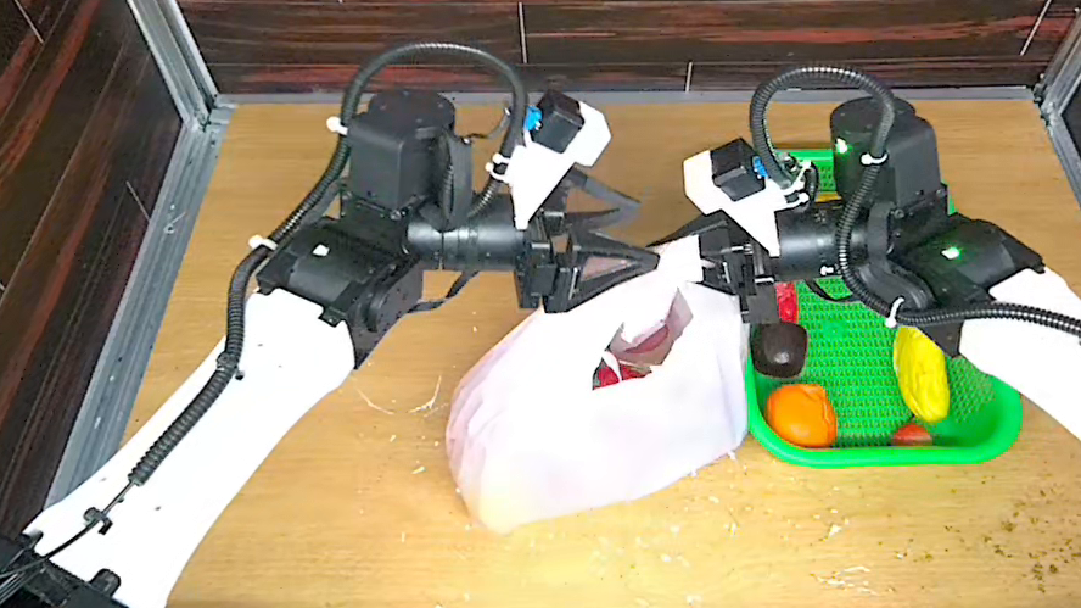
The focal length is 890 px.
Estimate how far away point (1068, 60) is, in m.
1.19
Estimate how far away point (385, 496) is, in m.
0.88
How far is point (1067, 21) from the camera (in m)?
1.16
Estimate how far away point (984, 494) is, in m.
0.88
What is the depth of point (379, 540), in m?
0.86
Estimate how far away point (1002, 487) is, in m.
0.89
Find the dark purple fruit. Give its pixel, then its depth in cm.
(778, 350), 92.5 cm
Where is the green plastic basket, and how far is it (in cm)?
(868, 390), 94.0 cm
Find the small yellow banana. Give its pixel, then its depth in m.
(925, 390), 0.897 m
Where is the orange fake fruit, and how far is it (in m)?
(802, 414), 0.867 m
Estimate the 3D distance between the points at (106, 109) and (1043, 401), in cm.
98.1
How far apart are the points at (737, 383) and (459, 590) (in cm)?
33.4
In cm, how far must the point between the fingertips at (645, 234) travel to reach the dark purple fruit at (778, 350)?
32.5
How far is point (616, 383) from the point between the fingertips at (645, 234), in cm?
11.7
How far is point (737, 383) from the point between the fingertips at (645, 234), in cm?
17.1
